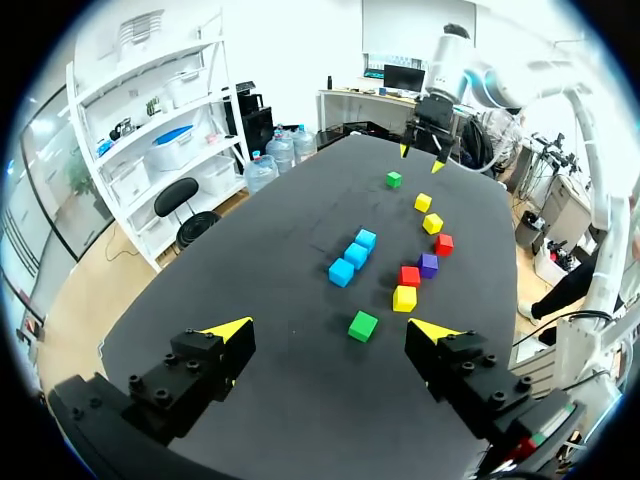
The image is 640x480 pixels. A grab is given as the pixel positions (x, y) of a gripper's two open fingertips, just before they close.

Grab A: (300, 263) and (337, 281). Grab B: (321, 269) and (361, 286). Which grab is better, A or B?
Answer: B

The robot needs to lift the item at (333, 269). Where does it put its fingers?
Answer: [[322, 274], [360, 279]]

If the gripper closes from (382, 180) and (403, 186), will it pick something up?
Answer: Yes

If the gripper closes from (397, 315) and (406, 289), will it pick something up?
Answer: No

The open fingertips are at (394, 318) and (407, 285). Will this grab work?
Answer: No

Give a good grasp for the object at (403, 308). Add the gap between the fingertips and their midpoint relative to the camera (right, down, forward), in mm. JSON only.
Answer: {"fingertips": [[386, 301], [417, 302]], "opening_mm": 53, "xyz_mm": [116, 92, 313]}

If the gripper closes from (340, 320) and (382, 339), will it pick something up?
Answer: Yes

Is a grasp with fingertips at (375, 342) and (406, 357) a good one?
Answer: No

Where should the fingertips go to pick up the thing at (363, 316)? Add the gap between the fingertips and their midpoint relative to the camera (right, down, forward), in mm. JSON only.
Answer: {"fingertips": [[346, 321], [377, 337]], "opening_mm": 51, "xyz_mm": [47, 123, 286]}

